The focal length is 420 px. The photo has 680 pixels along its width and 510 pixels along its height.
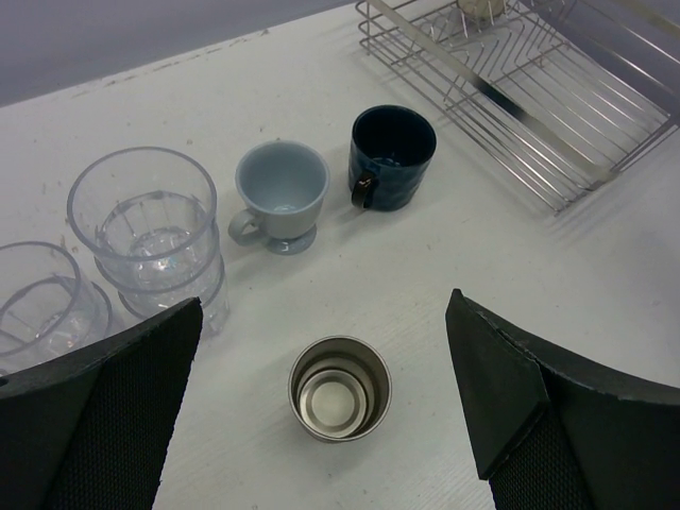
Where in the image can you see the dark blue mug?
(392, 158)

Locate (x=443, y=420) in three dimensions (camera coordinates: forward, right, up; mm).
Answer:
(381, 89, -149)

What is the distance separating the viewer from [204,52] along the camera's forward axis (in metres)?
0.58

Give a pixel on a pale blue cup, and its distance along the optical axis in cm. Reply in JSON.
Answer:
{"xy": [282, 191], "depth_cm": 43.3}

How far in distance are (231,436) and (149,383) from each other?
0.28 metres

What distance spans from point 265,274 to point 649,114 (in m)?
0.61

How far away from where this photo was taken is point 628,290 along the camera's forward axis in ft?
1.53

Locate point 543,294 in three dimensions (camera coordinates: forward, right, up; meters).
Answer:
(0.452, 0.216, -0.040)

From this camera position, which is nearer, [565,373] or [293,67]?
[565,373]

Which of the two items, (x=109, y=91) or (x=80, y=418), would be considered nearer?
(x=80, y=418)

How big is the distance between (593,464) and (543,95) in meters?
0.66

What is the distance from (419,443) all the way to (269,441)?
0.13 m

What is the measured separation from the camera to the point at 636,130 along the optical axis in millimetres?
592

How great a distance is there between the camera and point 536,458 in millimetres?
88

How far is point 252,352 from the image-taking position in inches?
15.46

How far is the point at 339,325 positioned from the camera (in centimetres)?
41.4

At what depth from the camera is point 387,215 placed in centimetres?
48.2

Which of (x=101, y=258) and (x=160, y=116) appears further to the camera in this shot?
(x=160, y=116)

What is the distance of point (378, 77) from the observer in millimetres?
593
